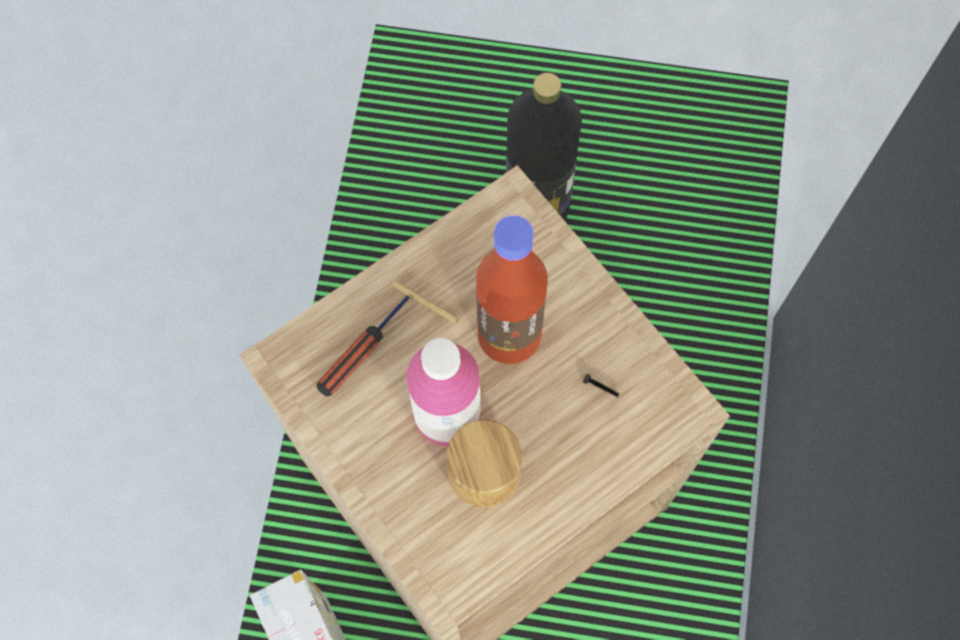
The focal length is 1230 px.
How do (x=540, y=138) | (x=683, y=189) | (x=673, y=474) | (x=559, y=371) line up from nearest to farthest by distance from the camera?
(x=559, y=371) < (x=673, y=474) < (x=540, y=138) < (x=683, y=189)

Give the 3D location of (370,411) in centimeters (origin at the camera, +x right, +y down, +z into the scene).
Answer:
(-10.0, 8.4, 113.0)

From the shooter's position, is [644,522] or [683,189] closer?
[644,522]

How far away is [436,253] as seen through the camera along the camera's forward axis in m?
1.183

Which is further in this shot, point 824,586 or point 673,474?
point 824,586

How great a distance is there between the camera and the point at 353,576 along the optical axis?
1.503 metres

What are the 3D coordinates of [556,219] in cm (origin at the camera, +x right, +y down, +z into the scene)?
(7.4, -9.7, 119.4)

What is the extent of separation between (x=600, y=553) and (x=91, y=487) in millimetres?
1358

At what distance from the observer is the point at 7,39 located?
2844 mm

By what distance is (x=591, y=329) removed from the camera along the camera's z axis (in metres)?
1.156

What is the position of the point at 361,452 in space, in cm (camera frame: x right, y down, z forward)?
(-10.7, 12.0, 111.7)

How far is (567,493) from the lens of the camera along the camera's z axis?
1103 mm

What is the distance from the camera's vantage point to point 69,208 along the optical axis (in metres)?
2.696

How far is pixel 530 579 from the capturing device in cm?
128.0

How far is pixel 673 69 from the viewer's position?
1.740 meters

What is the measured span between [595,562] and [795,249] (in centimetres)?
134.8

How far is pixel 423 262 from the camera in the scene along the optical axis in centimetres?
118.0

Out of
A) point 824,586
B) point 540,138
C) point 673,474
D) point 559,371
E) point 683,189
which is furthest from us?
point 824,586

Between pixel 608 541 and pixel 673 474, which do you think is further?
pixel 608 541

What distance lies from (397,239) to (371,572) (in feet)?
1.452

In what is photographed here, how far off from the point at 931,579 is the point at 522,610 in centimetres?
46.4

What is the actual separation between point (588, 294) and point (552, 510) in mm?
209

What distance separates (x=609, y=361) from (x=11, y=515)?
1.728 meters
